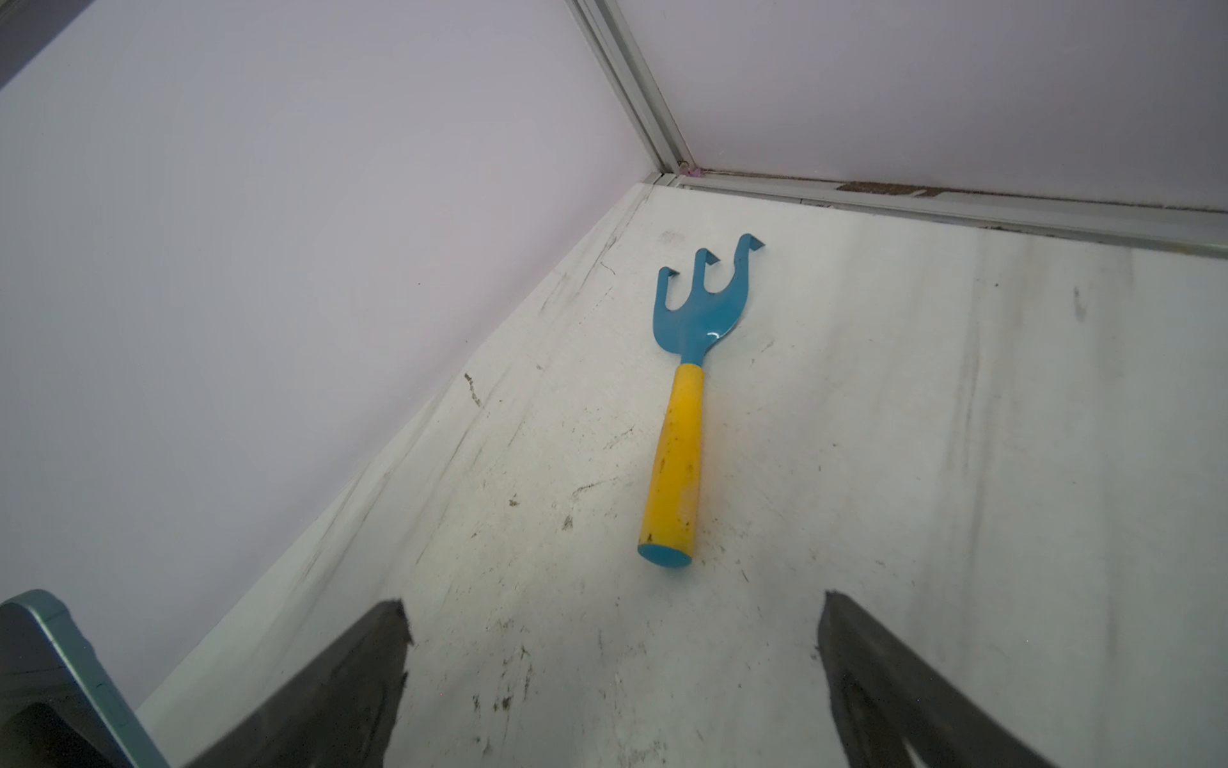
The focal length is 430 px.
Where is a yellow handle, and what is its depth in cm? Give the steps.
Pixel: (671, 513)
Endpoints: (662, 565), (699, 367)
Size in pixels = √((699 − 662)² + (565 − 367)²) = 201 px
Physical size ≈ 10.1 cm
Depth = focal length × physical size ÷ size in pixels = 430 × 10.1 ÷ 201 = 21.6 cm
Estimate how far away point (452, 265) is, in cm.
46.8
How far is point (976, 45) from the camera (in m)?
0.23
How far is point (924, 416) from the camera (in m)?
0.18
